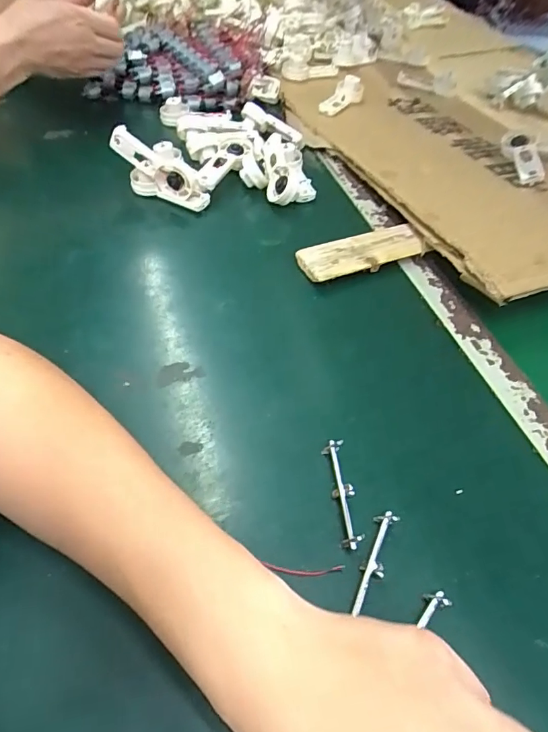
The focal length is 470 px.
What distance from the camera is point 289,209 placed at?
1.709 ft

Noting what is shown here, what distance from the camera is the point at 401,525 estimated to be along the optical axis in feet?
0.989

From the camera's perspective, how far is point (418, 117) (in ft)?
2.132

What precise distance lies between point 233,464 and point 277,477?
0.102 feet

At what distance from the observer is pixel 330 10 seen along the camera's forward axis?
0.794m

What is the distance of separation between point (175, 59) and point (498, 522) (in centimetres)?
69.9

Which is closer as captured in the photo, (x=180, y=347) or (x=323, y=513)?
(x=323, y=513)

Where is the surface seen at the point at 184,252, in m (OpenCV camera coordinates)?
(-0.088, -0.111, 0.463)

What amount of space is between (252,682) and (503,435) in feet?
0.841

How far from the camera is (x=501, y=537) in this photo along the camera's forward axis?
30.5 centimetres

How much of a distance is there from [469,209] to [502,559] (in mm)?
340

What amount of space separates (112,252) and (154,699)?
37.3cm

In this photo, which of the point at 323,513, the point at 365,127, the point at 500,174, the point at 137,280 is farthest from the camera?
the point at 365,127

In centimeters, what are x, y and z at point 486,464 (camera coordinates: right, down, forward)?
(15.1, 7.0, 33.8)

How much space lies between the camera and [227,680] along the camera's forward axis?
0.195m

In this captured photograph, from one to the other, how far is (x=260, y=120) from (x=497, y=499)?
0.505 meters

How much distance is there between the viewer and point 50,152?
61.1 cm

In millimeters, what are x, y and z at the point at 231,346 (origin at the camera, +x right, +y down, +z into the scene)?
(-36, -16, 397)

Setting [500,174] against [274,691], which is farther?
[500,174]

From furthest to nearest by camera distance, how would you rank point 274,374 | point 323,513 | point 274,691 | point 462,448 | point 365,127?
point 365,127 → point 274,374 → point 462,448 → point 323,513 → point 274,691

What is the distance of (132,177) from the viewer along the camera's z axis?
51.9 centimetres

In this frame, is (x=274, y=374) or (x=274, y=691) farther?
(x=274, y=374)

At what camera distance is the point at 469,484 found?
1.070ft
